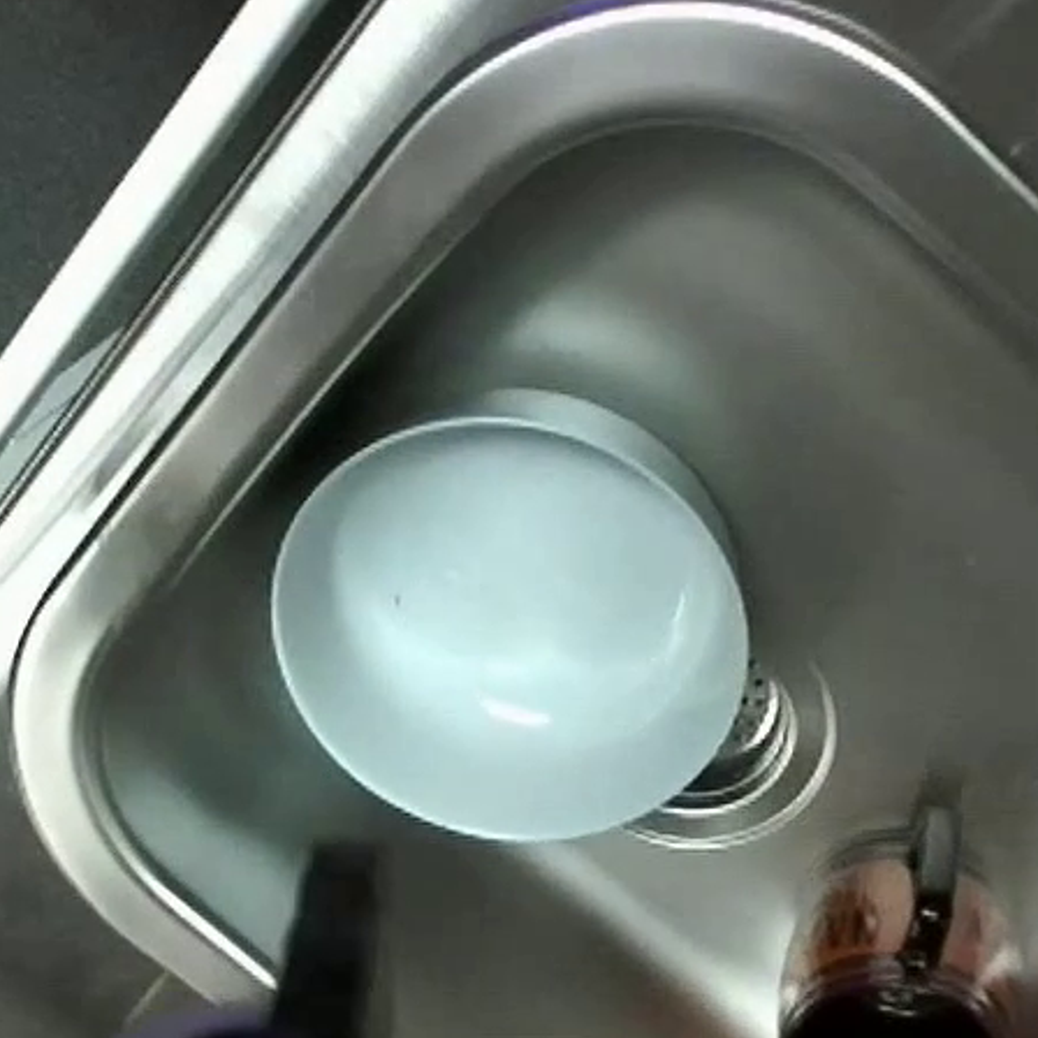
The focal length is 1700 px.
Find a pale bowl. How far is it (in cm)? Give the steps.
Position in the image: (510, 622)
Edge pixels: (432, 419), (592, 832)
Size in pixels = √((592 - 432)² + (832 - 419)²) = 443 px
Actual size ≈ 17.3 cm
Depth = focal length · actual size / size in pixels = 1700 · 17.3 / 443 = 66.4 cm
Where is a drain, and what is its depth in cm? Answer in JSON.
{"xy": [765, 733], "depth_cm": 70.0}
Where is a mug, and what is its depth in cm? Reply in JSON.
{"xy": [897, 1006], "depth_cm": 63.4}
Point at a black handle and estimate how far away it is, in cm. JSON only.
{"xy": [934, 879], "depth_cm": 67.4}
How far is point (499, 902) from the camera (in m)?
0.77
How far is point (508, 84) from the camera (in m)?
0.49
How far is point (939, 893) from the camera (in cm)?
66.8
